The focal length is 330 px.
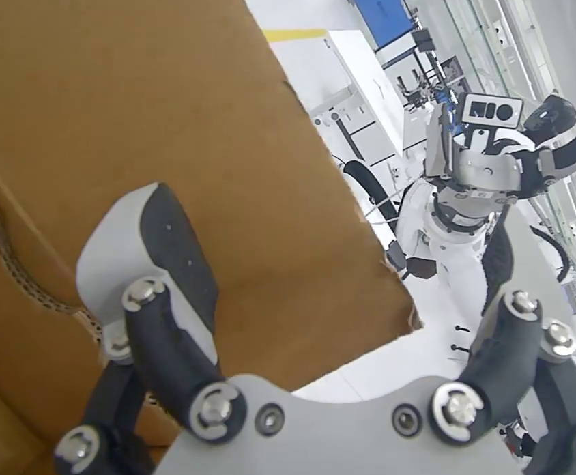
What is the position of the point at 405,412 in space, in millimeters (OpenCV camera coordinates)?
(22, 34, 64)

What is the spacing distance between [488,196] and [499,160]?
0.114 ft

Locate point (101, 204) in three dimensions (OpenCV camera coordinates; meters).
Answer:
(-0.071, -0.013, 0.134)

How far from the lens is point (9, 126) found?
13.1cm

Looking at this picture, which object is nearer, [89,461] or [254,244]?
[89,461]

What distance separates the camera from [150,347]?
78 mm

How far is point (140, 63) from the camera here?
4.85 inches

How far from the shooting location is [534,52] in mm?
5426

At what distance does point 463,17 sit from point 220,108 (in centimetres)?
795.9

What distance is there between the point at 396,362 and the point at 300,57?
256.0cm

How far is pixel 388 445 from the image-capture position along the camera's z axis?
2.37 inches

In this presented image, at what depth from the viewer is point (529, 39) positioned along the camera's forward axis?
5.345 metres

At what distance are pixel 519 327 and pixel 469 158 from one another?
0.246 metres

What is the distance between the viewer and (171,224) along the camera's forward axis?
10.6 cm

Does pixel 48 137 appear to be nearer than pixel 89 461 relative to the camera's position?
No

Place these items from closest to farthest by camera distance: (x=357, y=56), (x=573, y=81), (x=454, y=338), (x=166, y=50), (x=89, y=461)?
(x=89, y=461) → (x=166, y=50) → (x=357, y=56) → (x=454, y=338) → (x=573, y=81)

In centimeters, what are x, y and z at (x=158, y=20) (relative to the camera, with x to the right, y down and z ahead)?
(-4.9, -8.0, 11.7)

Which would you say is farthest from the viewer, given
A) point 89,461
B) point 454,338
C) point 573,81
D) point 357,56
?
point 573,81

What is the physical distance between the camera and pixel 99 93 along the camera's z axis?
0.414ft

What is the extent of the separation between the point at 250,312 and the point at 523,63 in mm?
8070

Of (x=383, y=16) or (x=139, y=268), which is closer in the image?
(x=139, y=268)

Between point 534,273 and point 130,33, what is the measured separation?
0.523ft

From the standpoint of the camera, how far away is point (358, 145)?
2.919 m
